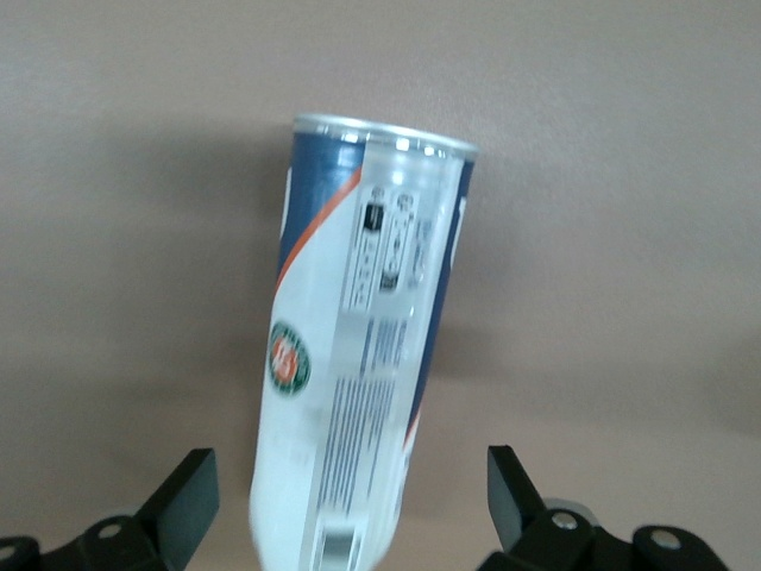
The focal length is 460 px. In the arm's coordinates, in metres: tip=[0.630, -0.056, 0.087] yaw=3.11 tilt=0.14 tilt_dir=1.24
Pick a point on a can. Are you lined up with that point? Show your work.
Can: pixel (376, 190)
Where the gripper would land: (353, 454)
Offset right in the image ≈ 0.009 m
Offset up in the image ≈ 0.091 m
Image right, in the arm's axes = (cos(yaw), sin(yaw)) = (cos(3.11), sin(3.11)) = (-1.000, 0.032)
Image up, in the arm's axes = (-sin(yaw), cos(yaw)) = (-0.032, -1.000)
Move = offset right × image right + offset up × image up = 0.009 × (-1.000, 0.032) + 0.091 × (-0.032, -1.000) = (-0.012, -0.091) m
Goal = tip + move = (0.630, -0.056) + (-0.012, -0.091) = (0.618, -0.147) m
Length of the move = √((-0.012)² + (-0.091)²) = 0.092 m
Lined up (within 0.02 m)? 0.092 ≥ 0.02, so no
